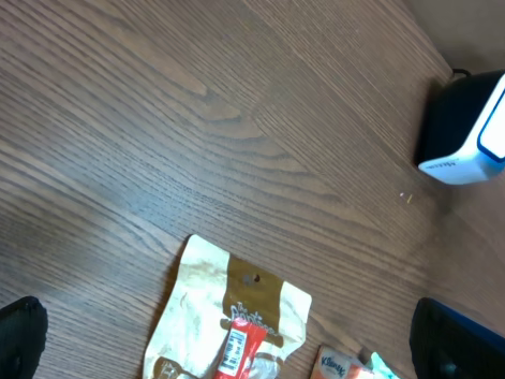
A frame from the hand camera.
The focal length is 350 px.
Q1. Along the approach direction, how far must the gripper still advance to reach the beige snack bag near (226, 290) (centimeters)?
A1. 15.1

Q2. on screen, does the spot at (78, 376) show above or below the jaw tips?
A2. below

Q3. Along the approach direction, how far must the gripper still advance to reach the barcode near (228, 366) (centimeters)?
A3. 11.1

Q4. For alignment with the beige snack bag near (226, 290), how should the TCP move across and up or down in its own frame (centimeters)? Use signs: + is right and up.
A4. [0.3, -12.5]

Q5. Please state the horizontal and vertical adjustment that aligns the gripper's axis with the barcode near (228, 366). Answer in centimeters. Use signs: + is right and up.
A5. [0.4, -16.5]

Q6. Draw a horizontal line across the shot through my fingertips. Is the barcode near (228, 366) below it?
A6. yes

